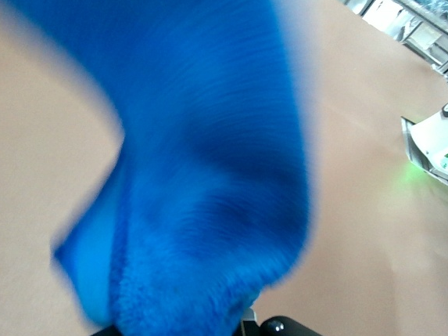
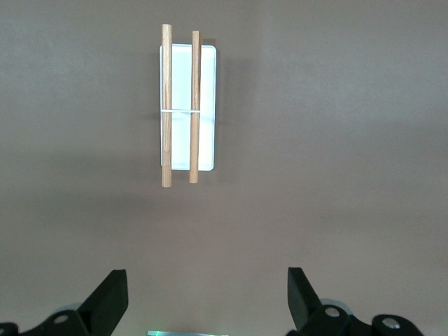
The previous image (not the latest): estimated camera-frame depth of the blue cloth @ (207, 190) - 0.135 metres
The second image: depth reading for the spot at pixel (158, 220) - 0.582 metres
